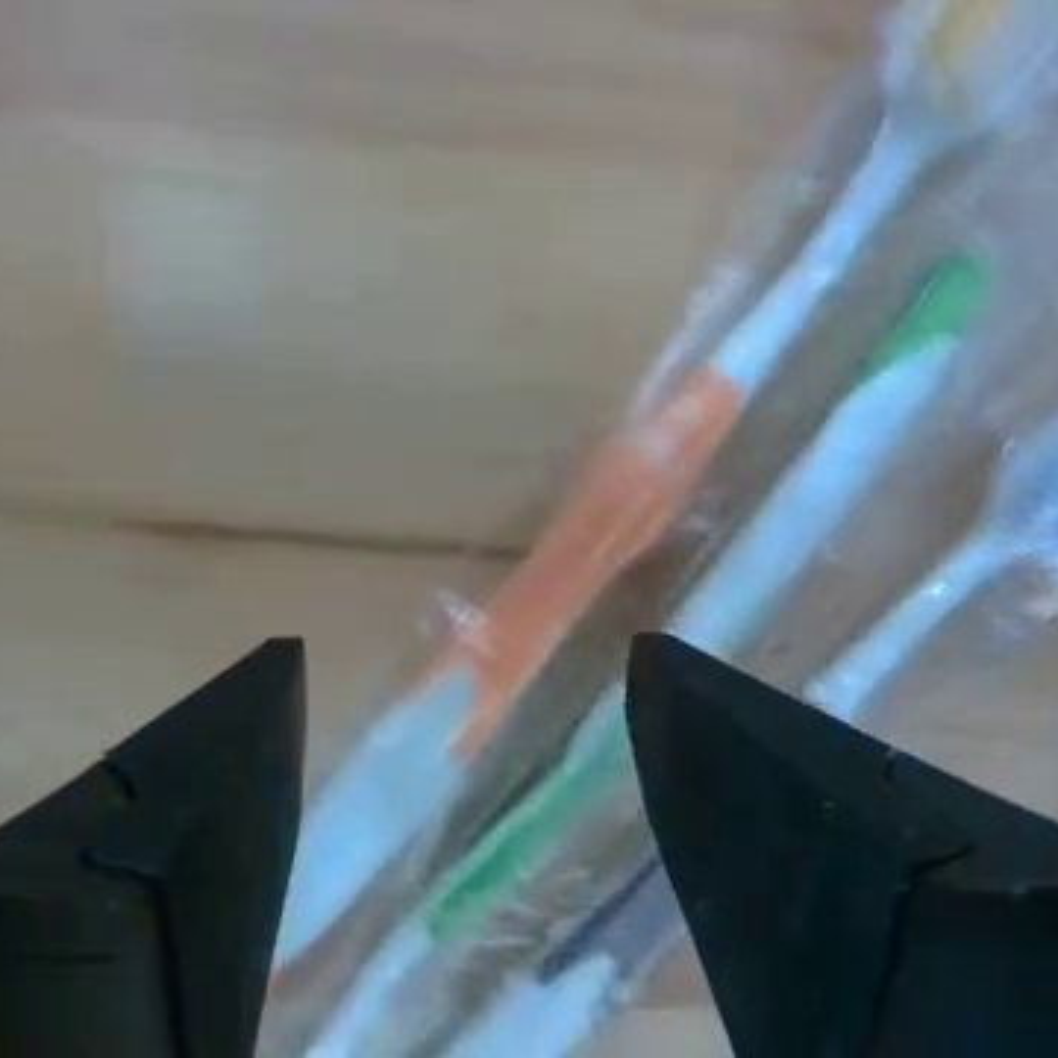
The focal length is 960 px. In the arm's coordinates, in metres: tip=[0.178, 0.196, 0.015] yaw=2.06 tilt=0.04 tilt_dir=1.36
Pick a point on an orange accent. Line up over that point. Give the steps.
Orange accent: pixel (621, 509)
Spot straight below the gripper: (465, 584)
Offset right in the image ≈ 0.021 m
Offset up in the image ≈ 0.010 m
Image right, in the arm's axes = (cos(yaw), sin(yaw)) = (cos(2.06), sin(2.06)) = (-0.470, 0.883)
Image up, in the arm's axes = (-sin(yaw), cos(yaw)) = (-0.883, -0.470)
Move = offset right * image right + offset up * image up = 0.021 * (-0.470, 0.883) + 0.010 * (-0.883, -0.470) = (-0.019, 0.014) m
Target = tip + move = (0.178, 0.196) + (-0.019, 0.014) = (0.159, 0.210) m
Distance to move = sqrt((-0.019)^2 + 0.014^2) = 0.024 m
Lined up to begin with (within 0.02 m)? 0.024 >= 0.02, so no
